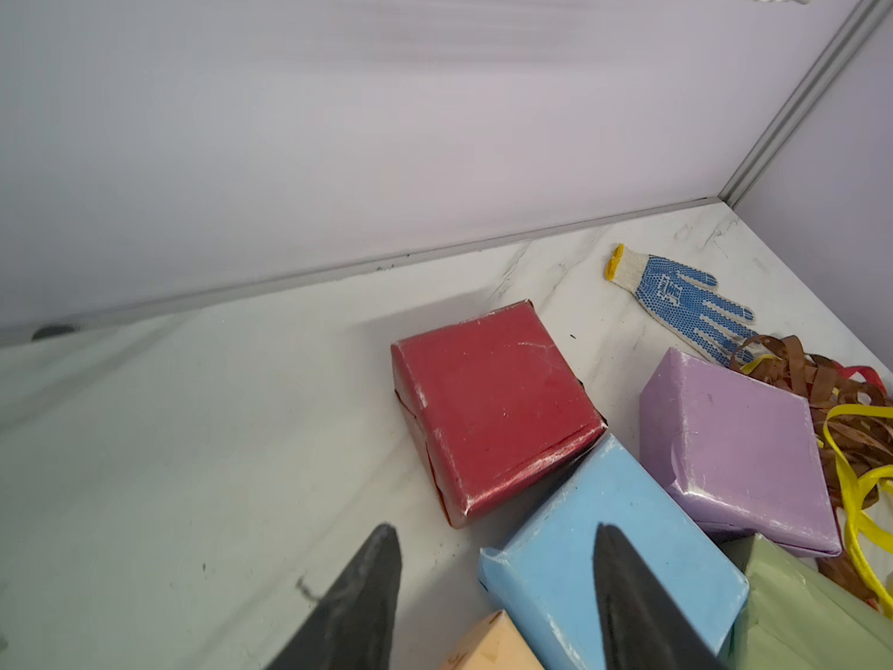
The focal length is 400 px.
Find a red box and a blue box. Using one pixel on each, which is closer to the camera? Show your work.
Red box: pixel (498, 409), depth ≈ 30.7 cm
Blue box: pixel (537, 579), depth ≈ 24.7 cm
Compare the depths: 24.7 < 30.7
Answer: blue box
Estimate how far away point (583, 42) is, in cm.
39.7
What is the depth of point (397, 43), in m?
0.32
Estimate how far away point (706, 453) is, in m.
0.33
